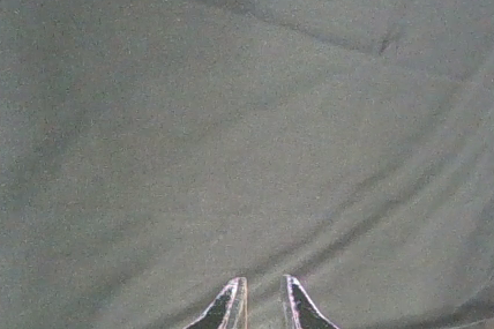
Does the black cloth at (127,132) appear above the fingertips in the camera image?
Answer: yes
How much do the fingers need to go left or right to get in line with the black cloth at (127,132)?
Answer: left by 2.9 in
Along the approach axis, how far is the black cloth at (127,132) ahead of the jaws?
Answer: 4.5 in
